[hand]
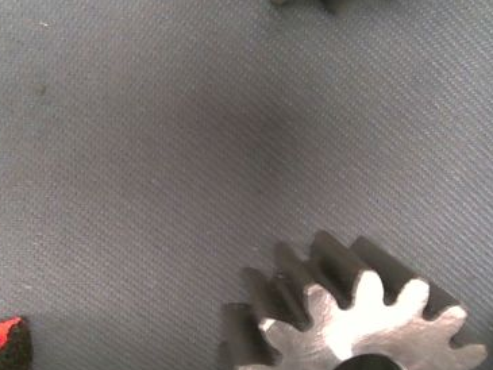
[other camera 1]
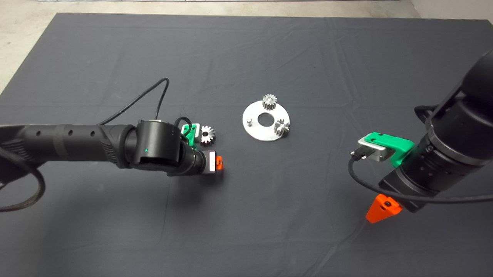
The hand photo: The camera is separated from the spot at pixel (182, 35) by 9.2 cm.
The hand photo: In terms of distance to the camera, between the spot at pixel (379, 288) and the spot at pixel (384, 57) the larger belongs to the spot at pixel (384, 57).
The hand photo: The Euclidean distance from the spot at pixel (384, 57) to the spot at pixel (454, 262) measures 4.4 cm.
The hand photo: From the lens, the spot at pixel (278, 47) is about 9.5 cm away.
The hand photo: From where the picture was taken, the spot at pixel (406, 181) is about 10.4 cm away.
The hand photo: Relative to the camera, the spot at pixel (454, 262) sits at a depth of 10.8 cm.
